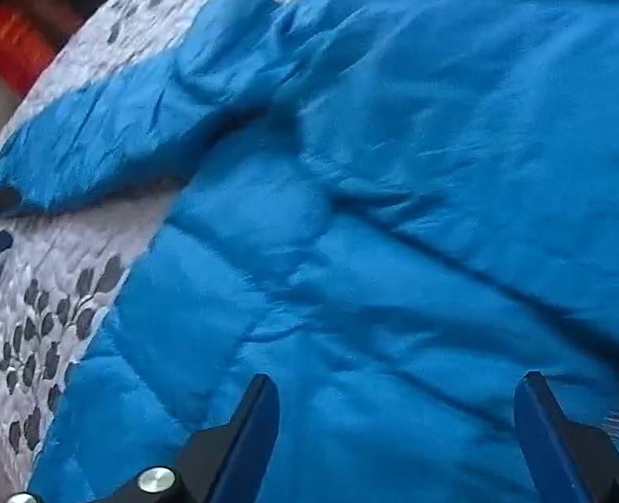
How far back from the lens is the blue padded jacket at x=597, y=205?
about 5.2 inches
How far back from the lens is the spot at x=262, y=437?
about 4.1 inches
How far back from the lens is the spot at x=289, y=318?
about 7.2 inches
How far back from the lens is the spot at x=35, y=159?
about 17.1 inches
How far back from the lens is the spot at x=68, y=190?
about 13.8 inches
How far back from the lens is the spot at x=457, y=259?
about 6.0 inches
